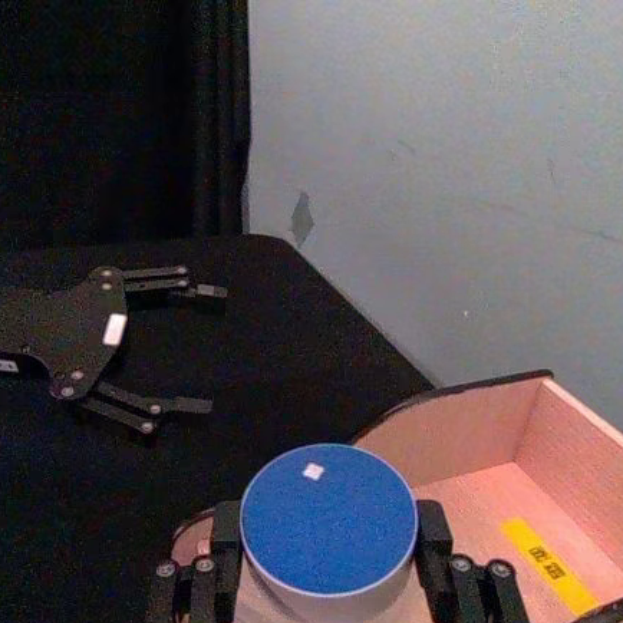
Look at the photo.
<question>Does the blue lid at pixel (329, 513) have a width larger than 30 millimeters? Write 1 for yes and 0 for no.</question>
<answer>1</answer>
